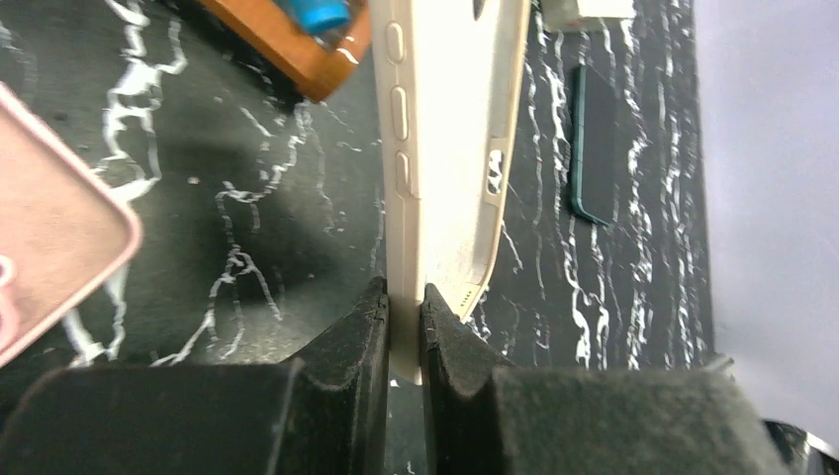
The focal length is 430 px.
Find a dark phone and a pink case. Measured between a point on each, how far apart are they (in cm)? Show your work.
Dark phone: pixel (596, 99), depth ≈ 40.8 cm
Pink case: pixel (68, 230), depth ≈ 15.2 cm
Offset in the image plane ≈ 32.8 cm
Depth offset = 40.8 − 15.2 = 25.6 cm
Distance = √(offset in the image plane² + depth offset²) = √(32.8² + 25.6²) = 41.6 cm
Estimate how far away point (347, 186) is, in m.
0.233
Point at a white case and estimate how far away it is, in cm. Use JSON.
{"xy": [461, 165], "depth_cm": 15.1}
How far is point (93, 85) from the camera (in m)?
0.162
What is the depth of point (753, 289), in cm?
61.7
